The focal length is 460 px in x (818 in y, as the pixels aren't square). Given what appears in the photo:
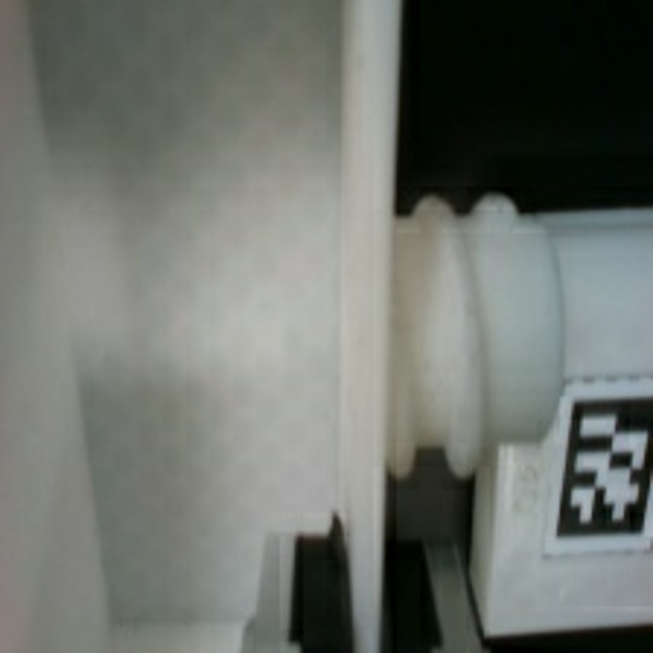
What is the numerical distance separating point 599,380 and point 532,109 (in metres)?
0.03

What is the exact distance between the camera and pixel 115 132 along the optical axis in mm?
94

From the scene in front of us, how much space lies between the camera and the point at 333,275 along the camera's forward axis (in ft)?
0.33

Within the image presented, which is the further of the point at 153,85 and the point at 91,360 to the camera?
the point at 91,360

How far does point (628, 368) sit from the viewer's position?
9.5 cm

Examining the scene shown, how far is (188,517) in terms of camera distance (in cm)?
11.1

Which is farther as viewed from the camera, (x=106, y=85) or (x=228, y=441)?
(x=228, y=441)

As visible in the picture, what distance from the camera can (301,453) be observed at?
0.11m

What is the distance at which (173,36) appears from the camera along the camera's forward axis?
0.284 feet

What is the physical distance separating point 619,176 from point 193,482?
10.2 centimetres

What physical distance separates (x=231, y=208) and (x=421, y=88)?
41 mm

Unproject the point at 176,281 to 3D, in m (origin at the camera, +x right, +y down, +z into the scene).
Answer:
(-0.035, -0.005, 0.104)

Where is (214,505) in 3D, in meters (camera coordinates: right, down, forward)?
(-0.028, 0.025, 0.111)

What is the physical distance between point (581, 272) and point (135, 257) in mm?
94

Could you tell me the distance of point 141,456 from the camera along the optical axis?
0.11 m

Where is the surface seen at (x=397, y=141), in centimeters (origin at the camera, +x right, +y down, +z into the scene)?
(1.4, -2.1, 9.4)

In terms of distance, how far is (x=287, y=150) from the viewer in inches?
3.65

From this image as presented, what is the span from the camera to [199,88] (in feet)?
0.29

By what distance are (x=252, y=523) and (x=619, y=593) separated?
3.43 inches

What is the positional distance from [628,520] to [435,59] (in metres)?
0.07
